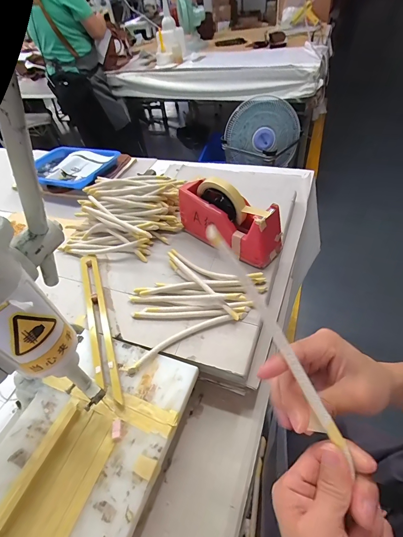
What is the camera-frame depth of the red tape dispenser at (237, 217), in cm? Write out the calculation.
Opposite edges: (178, 196), (282, 243)
Real size across the view ≈ 20.9 cm
Size in pixels = √((282 - 178)² + (243 - 196)²) = 114 px
Focal length ≈ 290 px
Depth = focal length · real size / size in pixels = 290 · 20.9 / 114 = 53.2 cm
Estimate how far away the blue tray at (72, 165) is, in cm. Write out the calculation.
Opposite edges: (35, 160), (113, 167)
Real size across the view ≈ 24.4 cm
Size in pixels = √((113 - 35)² + (167 - 160)²) = 78 px
Depth = focal length · real size / size in pixels = 290 · 24.4 / 78 = 90.7 cm
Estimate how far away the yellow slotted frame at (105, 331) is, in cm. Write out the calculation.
Opposite edges: (88, 256), (116, 403)
Real size across the view ≈ 24.7 cm
Size in pixels = √((116 - 88)² + (403 - 256)²) = 150 px
Depth = focal length · real size / size in pixels = 290 · 24.7 / 150 = 47.8 cm
